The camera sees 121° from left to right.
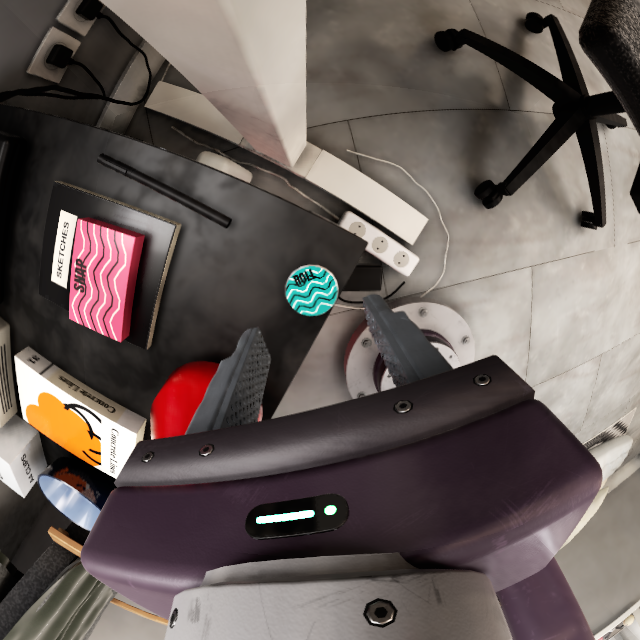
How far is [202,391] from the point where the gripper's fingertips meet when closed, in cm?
9.5

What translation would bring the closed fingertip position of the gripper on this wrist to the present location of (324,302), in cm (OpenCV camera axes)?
(0.7, -2.0, 5.8)

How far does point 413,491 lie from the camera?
0.144ft

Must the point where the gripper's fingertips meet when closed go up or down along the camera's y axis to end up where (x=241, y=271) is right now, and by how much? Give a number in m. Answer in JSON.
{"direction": "up", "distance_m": 0.045}

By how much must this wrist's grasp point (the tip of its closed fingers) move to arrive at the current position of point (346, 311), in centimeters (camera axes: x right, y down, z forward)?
(6.8, -2.6, 54.8)

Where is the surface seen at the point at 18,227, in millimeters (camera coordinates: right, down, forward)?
(-329, -101, 201)

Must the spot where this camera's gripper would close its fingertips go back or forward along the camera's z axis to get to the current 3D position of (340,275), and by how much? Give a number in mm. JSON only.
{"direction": "forward", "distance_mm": 56}

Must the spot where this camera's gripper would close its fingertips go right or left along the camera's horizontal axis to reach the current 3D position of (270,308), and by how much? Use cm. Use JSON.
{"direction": "left", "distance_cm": 3.8}

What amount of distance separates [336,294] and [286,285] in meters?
0.041

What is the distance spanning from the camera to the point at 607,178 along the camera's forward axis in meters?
0.597

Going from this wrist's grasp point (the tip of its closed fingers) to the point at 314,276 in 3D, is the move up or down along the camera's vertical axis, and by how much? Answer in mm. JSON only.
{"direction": "up", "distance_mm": 40}

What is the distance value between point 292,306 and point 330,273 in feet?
0.133

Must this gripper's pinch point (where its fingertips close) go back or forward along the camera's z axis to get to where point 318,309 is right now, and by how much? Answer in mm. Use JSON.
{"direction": "forward", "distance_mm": 60}

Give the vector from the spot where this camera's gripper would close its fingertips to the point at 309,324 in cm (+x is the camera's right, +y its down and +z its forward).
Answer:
(-0.6, -0.2, 7.0)

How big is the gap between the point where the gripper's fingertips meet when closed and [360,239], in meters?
0.090

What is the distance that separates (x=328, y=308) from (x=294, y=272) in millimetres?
40

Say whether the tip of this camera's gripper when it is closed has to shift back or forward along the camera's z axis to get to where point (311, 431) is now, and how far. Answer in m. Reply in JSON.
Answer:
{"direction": "back", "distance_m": 0.118}

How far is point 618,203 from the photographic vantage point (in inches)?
24.65

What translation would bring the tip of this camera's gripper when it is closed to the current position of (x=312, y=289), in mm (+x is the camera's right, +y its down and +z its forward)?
(-3, -30, 53)

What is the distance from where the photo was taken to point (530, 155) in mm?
493
